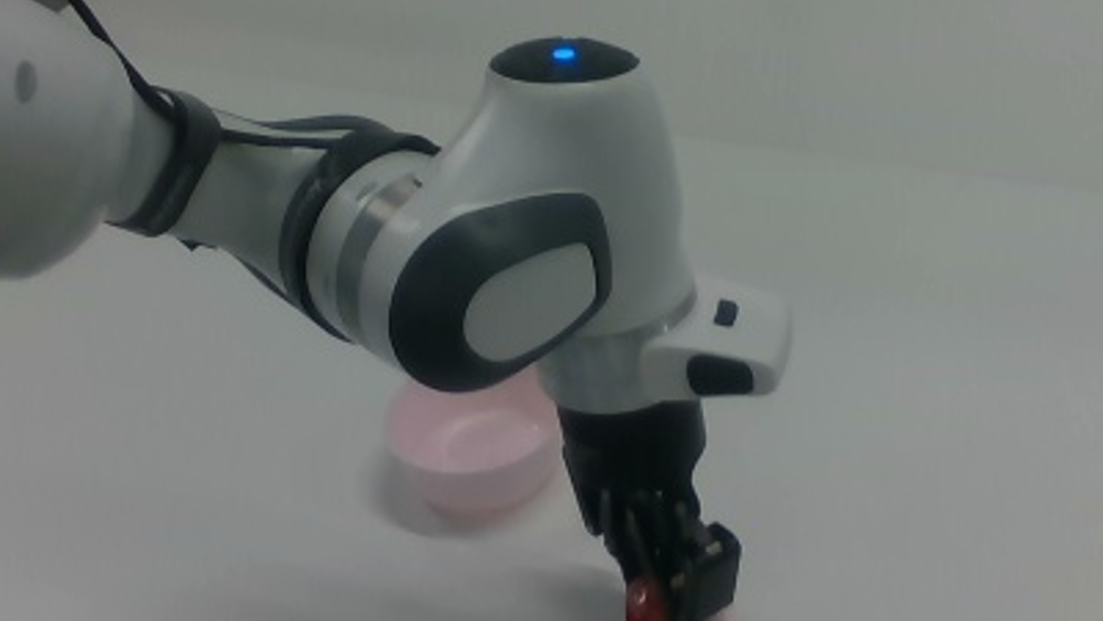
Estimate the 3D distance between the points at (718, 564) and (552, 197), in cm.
23.0
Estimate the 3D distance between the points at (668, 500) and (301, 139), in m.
0.261
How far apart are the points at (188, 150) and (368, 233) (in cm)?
8.9
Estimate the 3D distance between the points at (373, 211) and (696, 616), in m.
0.292
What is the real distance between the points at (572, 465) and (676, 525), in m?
0.062
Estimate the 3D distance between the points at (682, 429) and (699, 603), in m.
0.094
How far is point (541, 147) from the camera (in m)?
0.739
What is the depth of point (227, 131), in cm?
76.1
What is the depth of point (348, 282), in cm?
73.9
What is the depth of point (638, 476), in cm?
84.2
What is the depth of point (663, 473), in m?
0.845
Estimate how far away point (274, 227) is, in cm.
78.5
